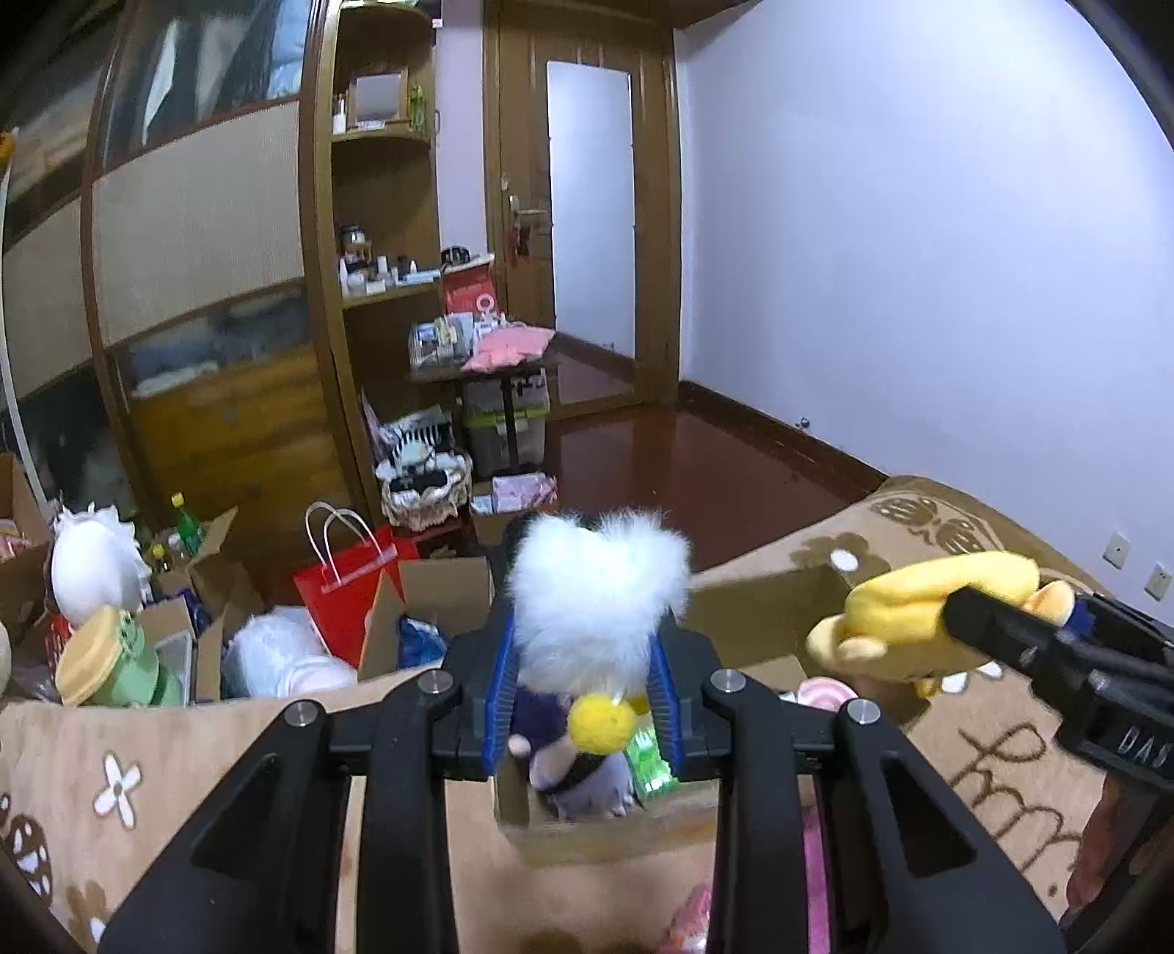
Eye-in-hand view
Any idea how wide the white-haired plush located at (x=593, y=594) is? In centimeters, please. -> approximately 3.7 cm
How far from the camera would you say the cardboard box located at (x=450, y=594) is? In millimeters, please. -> approximately 753 mm
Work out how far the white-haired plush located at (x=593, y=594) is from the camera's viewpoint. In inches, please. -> approximately 3.5 in
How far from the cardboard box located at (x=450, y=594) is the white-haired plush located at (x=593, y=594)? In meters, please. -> approximately 0.726 m
